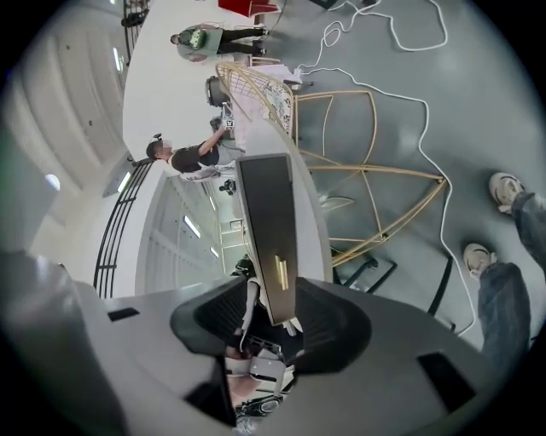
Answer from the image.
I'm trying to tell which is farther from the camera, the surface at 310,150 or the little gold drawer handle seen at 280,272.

Farther: the surface at 310,150

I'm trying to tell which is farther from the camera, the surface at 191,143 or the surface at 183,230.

Farther: the surface at 183,230

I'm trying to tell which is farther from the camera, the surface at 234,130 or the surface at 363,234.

Farther: the surface at 234,130

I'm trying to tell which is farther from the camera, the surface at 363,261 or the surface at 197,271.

Farther: the surface at 197,271

